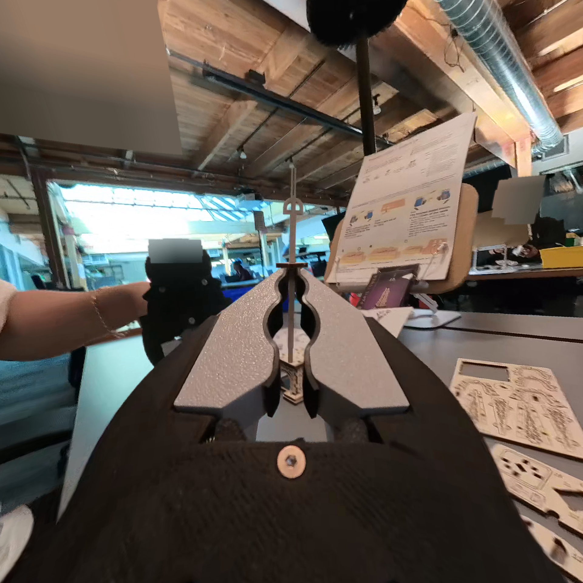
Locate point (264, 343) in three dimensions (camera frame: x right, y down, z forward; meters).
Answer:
(-0.009, 0.017, 0.082)

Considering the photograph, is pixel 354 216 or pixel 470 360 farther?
pixel 354 216

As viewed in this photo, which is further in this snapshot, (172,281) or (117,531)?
(172,281)

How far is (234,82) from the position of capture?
2709mm

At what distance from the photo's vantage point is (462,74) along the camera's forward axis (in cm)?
282.0

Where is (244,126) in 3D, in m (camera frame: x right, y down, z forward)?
(-0.807, -2.838, 4.207)

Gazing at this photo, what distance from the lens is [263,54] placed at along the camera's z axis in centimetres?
289.0

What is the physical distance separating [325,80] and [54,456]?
15.523 ft

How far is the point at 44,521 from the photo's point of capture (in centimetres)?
24.7

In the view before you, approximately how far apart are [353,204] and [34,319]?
0.701 meters

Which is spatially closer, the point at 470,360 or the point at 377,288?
the point at 470,360

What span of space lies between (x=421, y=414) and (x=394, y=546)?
30 mm

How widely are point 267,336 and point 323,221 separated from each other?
7.813 feet

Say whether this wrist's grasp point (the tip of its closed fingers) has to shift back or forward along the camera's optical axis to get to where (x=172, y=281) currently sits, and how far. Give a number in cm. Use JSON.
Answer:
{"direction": "forward", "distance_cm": 5.7}

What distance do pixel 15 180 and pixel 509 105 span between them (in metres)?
7.980

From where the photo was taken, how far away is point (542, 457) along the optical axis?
0.175 metres

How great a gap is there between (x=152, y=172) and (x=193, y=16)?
10.515ft

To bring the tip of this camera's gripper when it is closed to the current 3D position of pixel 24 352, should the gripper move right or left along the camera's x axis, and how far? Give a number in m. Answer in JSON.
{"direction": "left", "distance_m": 0.342}

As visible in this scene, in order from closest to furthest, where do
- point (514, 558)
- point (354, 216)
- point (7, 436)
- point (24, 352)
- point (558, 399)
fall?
1. point (514, 558)
2. point (558, 399)
3. point (24, 352)
4. point (7, 436)
5. point (354, 216)

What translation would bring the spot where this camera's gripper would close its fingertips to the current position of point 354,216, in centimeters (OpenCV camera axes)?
(17.7, -19.6, 53.1)

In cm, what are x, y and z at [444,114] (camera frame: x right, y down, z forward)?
(180.7, -210.2, 289.8)

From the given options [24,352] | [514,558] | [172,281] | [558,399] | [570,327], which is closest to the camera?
[514,558]

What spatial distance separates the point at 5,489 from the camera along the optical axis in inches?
46.02

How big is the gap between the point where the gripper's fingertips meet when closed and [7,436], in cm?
49.0

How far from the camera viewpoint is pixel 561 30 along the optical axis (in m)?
2.744

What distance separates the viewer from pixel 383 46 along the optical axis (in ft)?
7.144

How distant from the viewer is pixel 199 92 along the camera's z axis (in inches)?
131.44
